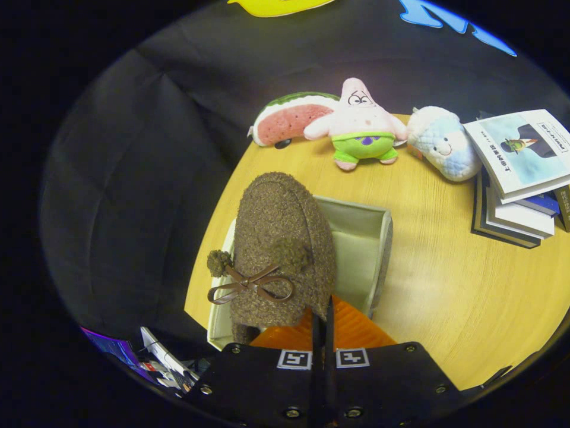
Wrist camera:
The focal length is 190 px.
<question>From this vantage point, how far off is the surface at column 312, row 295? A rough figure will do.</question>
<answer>Maybe 0.11 m.</answer>
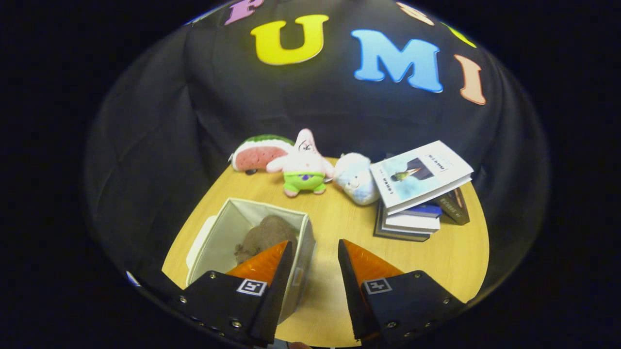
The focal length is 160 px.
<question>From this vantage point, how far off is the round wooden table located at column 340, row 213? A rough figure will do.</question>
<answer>Maybe 0.47 m.</answer>
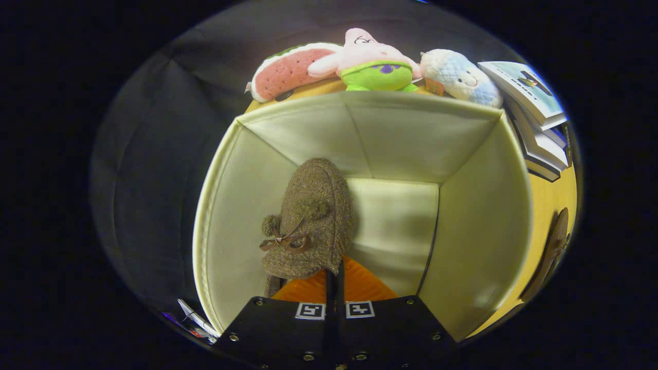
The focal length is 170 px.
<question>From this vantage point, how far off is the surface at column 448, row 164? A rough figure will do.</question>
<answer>Maybe 0.13 m.</answer>
